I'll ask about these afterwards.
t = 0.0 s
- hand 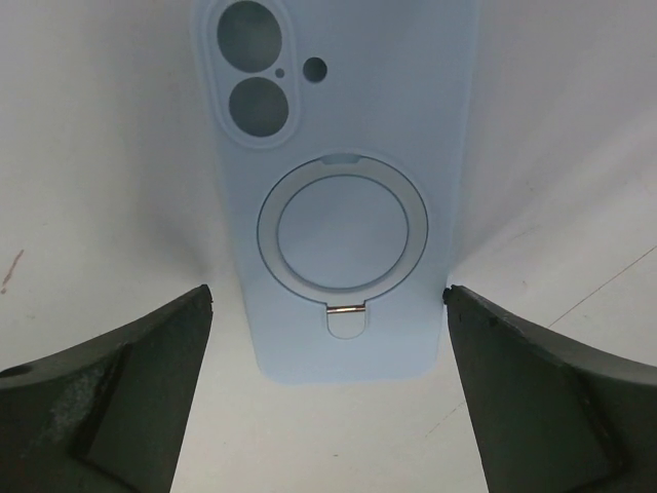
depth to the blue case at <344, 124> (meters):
0.119
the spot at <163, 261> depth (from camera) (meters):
0.149
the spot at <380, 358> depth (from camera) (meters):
0.167
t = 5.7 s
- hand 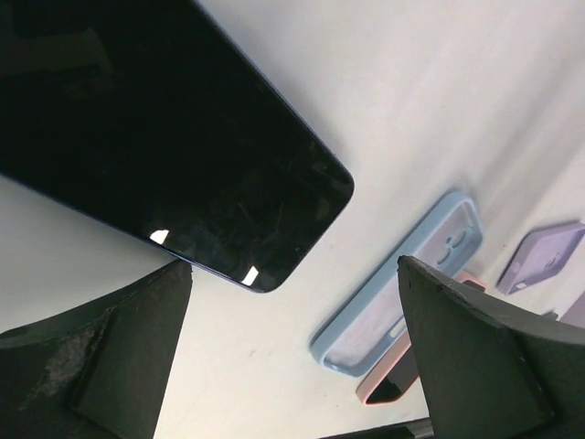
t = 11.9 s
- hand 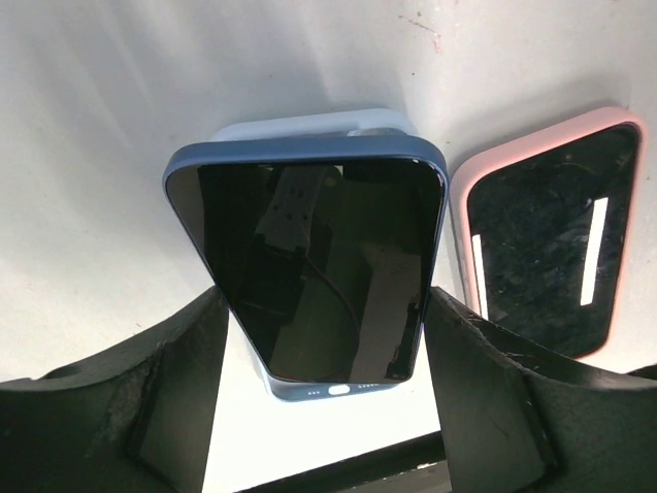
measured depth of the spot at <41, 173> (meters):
0.137
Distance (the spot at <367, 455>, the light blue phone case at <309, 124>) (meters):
0.251
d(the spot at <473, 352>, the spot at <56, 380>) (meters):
0.087
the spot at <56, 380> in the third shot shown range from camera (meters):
0.069
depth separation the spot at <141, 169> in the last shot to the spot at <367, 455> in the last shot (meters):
0.151
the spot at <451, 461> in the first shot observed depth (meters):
0.224
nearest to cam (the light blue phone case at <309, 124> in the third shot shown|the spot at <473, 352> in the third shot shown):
spot at <473, 352> in the third shot shown
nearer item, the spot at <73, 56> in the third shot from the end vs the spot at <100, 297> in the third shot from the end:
spot at <73, 56> in the third shot from the end
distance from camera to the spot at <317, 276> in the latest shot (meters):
0.127
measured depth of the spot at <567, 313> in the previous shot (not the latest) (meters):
0.746
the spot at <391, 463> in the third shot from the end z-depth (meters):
0.224
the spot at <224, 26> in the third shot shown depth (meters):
0.120
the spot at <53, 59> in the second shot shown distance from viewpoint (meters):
0.087
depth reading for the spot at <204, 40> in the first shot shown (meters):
0.105
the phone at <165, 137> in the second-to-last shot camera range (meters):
0.111
